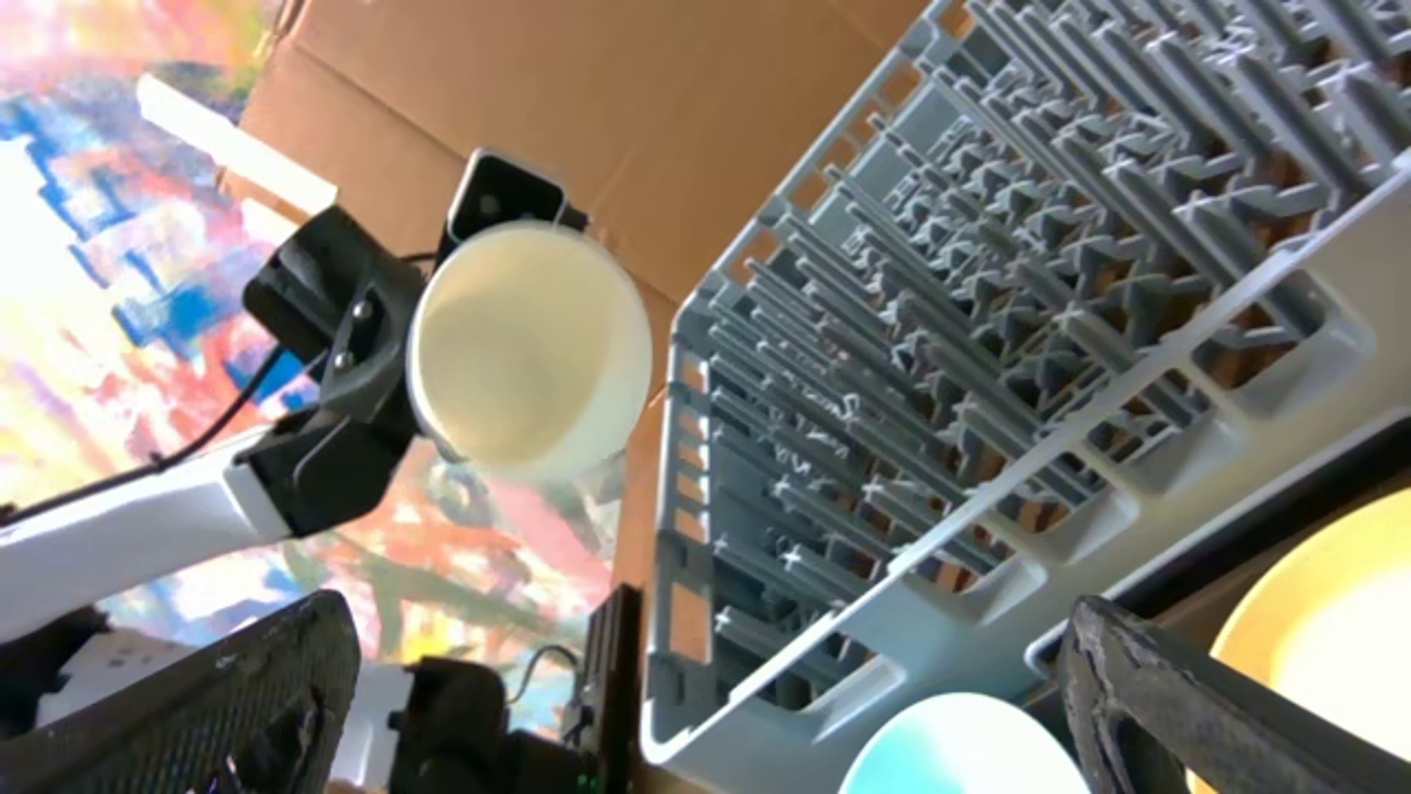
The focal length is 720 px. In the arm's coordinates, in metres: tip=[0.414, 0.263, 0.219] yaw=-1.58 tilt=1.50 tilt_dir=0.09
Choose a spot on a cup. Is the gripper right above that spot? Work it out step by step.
Cup: pixel (532, 338)
Spot straight below the gripper: below the picture
Gap right in the picture ≈ -0.064 m
Gap up in the picture ≈ 0.162 m
Picture right, in the arm's axes = (cos(yaw), sin(yaw)) = (cos(-1.58), sin(-1.58)) = (-0.009, -1.000)
Picture up, in the arm's axes = (-sin(yaw), cos(yaw)) = (1.000, -0.009)
Move = gap right × picture right + gap up × picture up = -0.064 × (-0.009, -1.000) + 0.162 × (1.000, -0.009) = (0.163, 0.063) m
Target = tip + move = (0.414, 0.263) + (0.163, 0.063) = (0.577, 0.326) m
Length of the move = √(0.163² + 0.063²) = 0.175 m
Lined up (within 0.02 m)? 0.175 ≥ 0.02, so no
